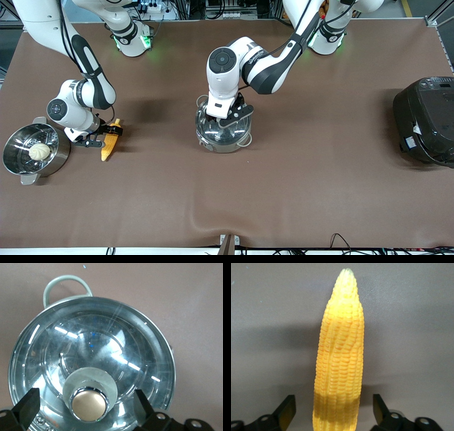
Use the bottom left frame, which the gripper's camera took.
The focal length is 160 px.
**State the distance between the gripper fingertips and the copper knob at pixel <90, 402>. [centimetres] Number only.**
1.9

